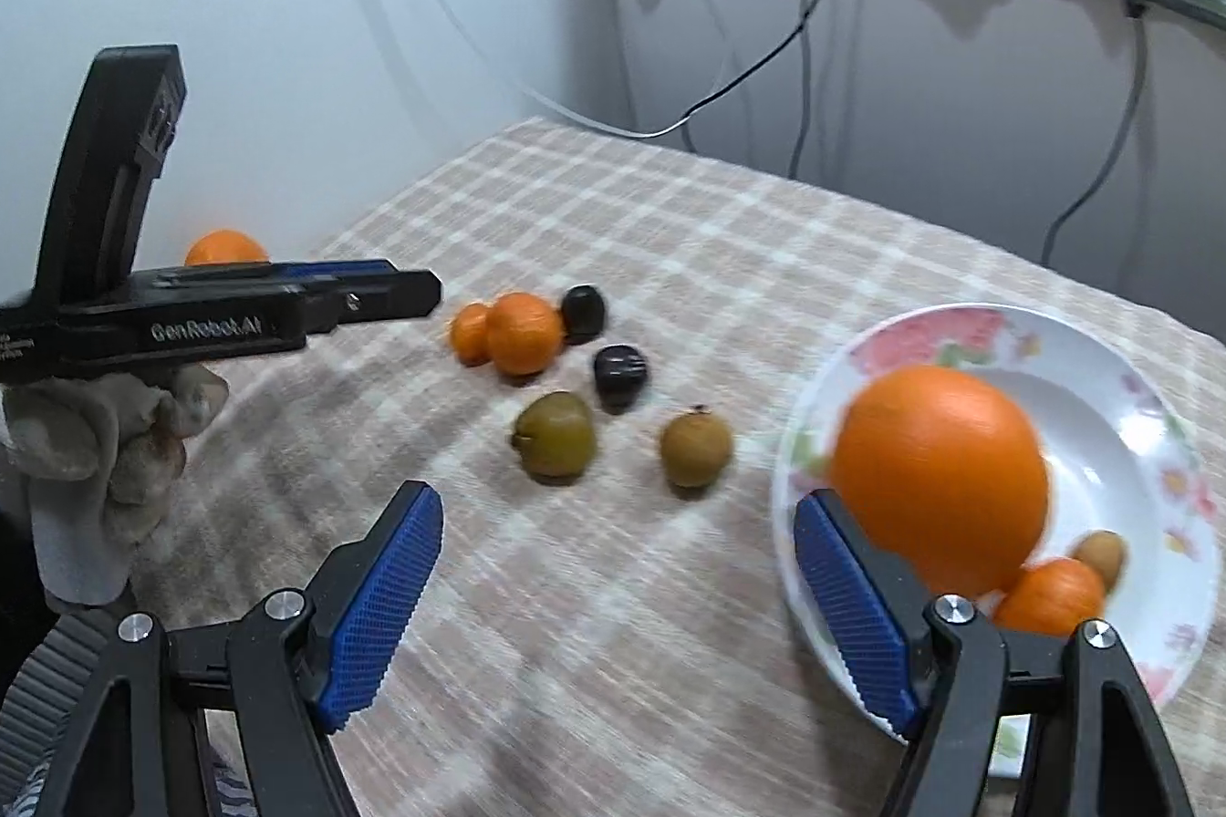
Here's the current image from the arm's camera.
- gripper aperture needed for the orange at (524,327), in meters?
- 0.035 m
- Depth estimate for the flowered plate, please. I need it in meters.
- 0.190 m
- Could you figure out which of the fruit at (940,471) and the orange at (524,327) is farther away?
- the orange
